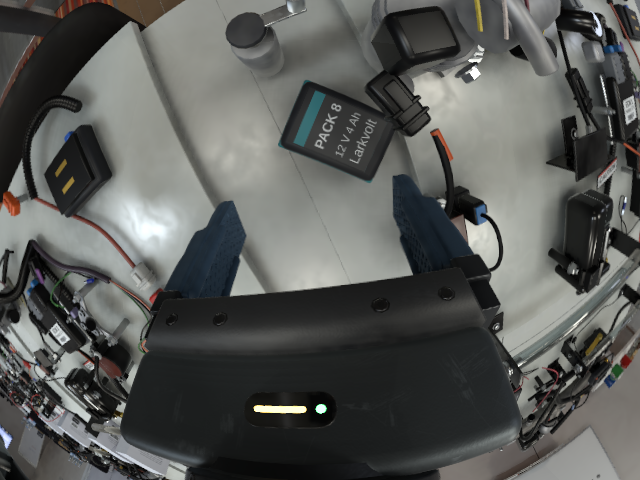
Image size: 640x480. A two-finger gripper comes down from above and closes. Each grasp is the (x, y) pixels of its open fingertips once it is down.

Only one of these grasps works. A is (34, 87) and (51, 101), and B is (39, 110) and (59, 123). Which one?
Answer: B

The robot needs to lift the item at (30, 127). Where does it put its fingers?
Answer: [[65, 125], [80, 78]]

